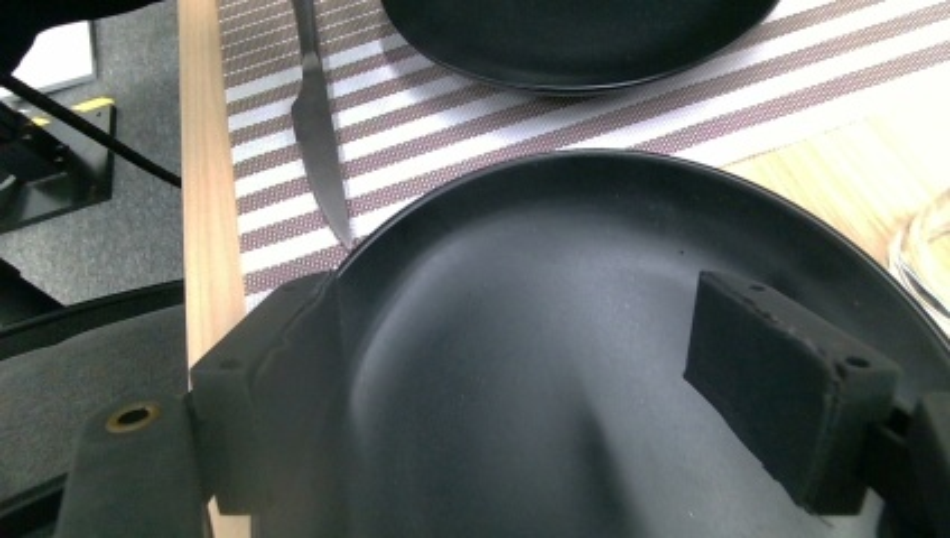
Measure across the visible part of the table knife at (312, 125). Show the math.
Physical size ≈ 2.2 cm
Endpoints: (294, 129), (333, 122)
Size in the image = √((333 − 294)² + (129 − 122)²) = 40 px
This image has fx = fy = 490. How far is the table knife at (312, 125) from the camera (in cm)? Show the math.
Distance = focal length × physical size / size in the image = 490 × 2.2 / 40 = 26.9 cm
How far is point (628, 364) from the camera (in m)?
0.169
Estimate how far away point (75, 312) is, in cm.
40.3
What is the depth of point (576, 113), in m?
0.238
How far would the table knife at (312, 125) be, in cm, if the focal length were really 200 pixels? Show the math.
Distance = focal length × physical size / size in the image = 200 × 2.2 / 40 = 11.0 cm
